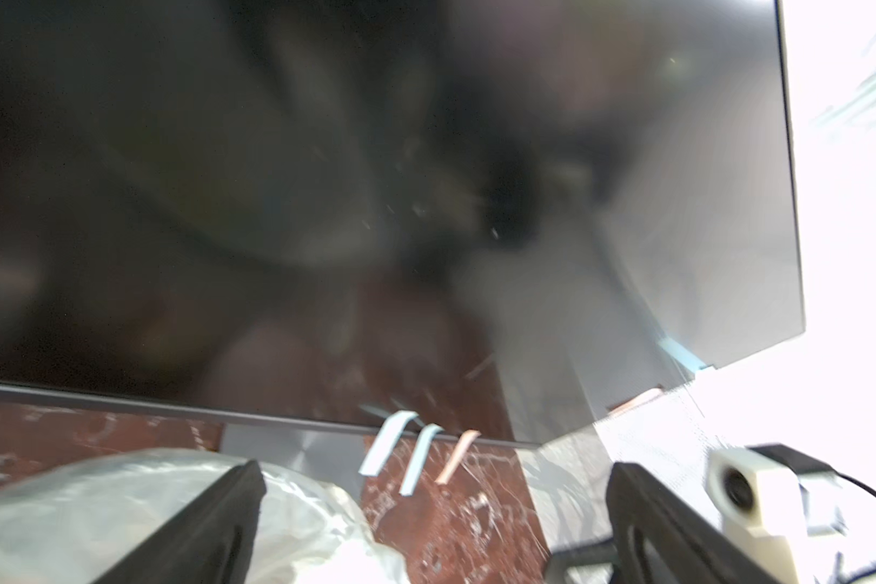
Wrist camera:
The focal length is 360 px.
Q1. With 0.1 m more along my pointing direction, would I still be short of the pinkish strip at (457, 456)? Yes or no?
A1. Yes.

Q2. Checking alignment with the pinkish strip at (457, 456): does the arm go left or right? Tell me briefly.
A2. Right.

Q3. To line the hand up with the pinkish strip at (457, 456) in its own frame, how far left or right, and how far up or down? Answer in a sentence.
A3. Go 0.028 m to the right and 0.286 m down.

